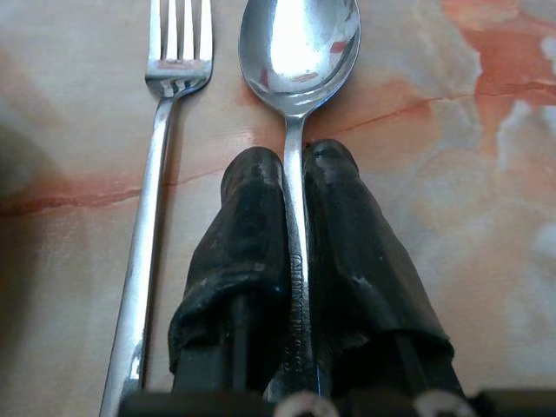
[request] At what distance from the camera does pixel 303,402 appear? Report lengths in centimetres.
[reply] 8.4
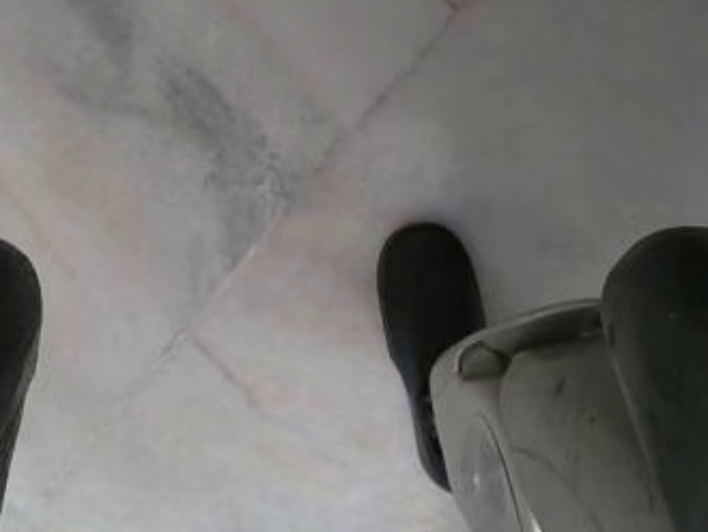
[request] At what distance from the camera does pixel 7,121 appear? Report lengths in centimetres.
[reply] 58.4
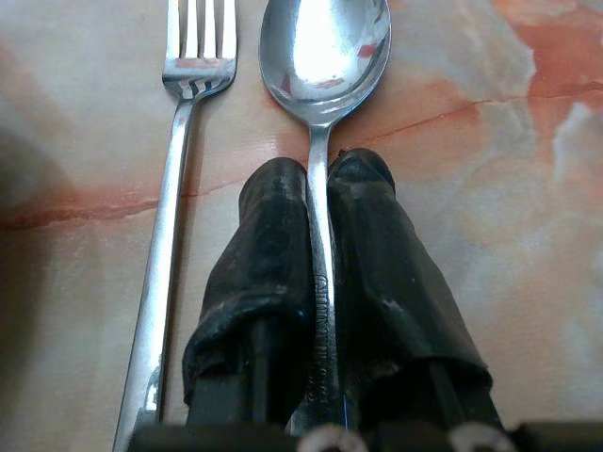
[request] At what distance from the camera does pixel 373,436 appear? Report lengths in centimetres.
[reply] 8.9
